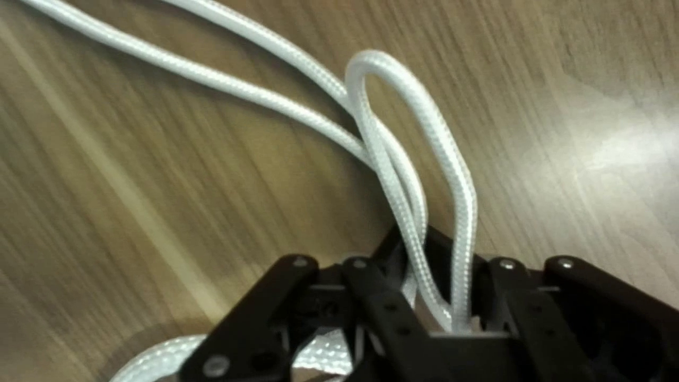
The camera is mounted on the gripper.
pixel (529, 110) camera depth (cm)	15
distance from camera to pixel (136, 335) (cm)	18
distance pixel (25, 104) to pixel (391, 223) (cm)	15
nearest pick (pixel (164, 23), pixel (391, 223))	pixel (164, 23)
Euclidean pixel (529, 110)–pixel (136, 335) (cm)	20
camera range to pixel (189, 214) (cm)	16
